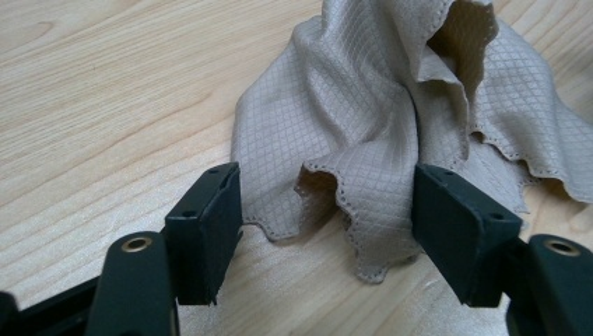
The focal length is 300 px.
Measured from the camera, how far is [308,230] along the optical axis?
96mm

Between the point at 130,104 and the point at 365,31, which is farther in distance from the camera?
the point at 130,104

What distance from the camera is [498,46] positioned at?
0.331 feet

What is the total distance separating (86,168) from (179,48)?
0.246ft

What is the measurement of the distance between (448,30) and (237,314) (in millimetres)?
107

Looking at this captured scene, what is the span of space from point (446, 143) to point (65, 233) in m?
0.13

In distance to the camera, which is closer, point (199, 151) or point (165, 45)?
point (199, 151)

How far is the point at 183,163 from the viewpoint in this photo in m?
0.12

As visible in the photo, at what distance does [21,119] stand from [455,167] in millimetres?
171

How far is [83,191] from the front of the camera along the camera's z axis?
0.367 ft

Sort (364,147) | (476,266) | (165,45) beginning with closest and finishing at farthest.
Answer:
(476,266), (364,147), (165,45)

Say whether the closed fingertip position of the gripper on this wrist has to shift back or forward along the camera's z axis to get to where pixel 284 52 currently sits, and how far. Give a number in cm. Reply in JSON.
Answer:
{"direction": "forward", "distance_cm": 1.8}

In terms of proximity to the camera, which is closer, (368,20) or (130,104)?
(368,20)

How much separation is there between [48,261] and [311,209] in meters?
0.09

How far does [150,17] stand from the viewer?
0.545 feet

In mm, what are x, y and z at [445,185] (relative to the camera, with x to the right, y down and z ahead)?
(37, 4, 74)

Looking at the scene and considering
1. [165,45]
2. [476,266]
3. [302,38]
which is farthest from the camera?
[165,45]

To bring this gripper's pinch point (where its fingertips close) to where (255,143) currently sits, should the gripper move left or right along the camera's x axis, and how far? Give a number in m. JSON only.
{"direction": "left", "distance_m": 0.024}

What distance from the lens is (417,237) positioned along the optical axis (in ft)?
0.28

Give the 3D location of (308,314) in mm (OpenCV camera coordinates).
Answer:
(4, 44, 91)

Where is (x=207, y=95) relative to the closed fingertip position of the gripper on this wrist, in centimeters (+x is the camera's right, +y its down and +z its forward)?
(-5.0, -3.9, 2.5)

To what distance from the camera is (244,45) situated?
15.5 centimetres

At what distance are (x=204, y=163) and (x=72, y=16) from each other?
5.06 inches

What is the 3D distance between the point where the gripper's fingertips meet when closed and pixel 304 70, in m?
0.04

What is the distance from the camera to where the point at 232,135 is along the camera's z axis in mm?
112

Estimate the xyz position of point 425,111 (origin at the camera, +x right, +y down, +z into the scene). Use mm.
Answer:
(41, -18, 95)

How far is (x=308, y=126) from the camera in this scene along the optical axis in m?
0.11
